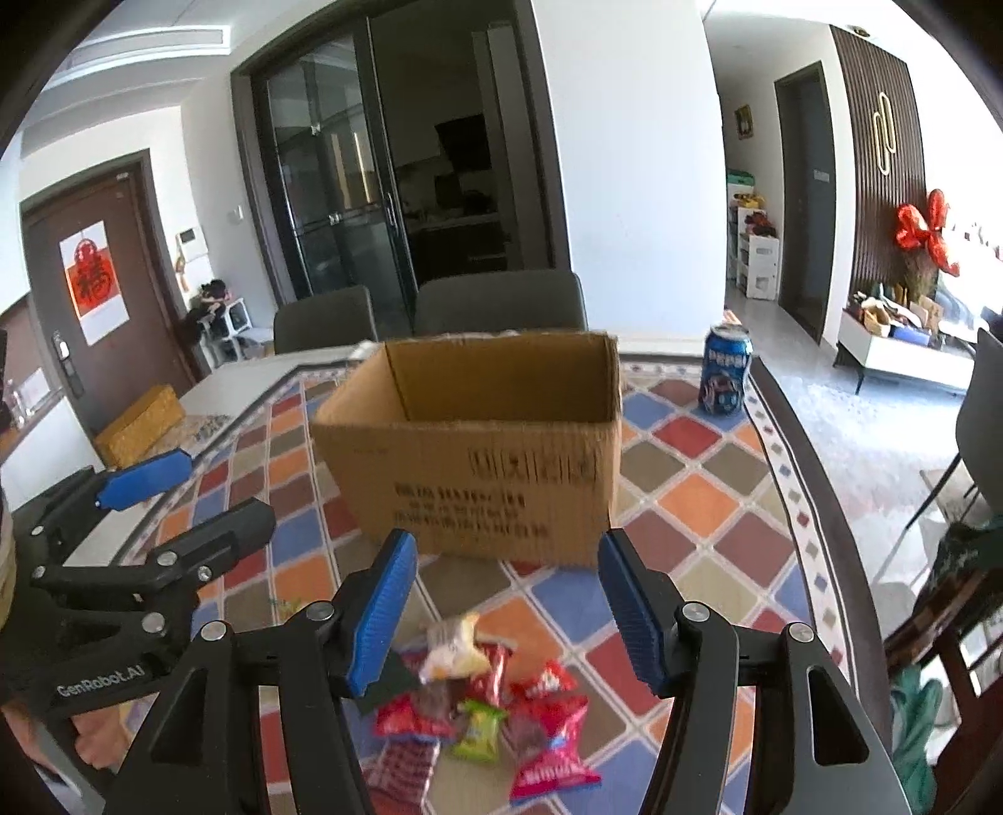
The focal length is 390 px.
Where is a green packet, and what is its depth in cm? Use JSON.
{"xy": [478, 745], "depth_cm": 19.2}
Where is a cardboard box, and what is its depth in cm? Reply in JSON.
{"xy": [482, 445], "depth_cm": 23.8}
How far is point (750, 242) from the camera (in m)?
2.56
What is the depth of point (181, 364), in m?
1.76
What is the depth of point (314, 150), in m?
1.32
